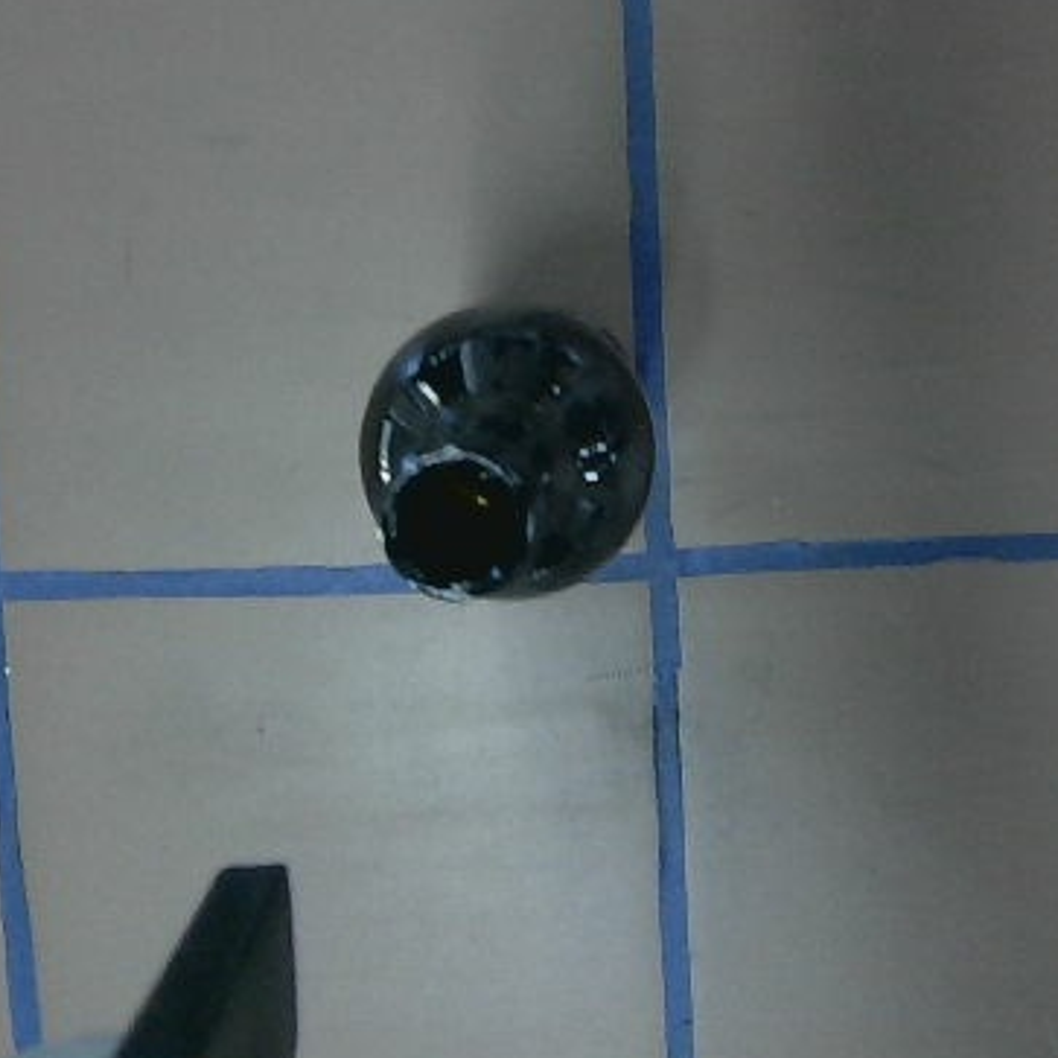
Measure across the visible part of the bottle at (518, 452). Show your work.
Real span: about 7.0 cm
Edges: (363, 459), (651, 446)
Apparent span = sqrt((651 - 363)^2 + (459 - 446)^2) = 288 px
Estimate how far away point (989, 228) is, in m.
0.463
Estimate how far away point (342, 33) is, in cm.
46.0
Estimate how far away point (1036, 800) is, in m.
0.482
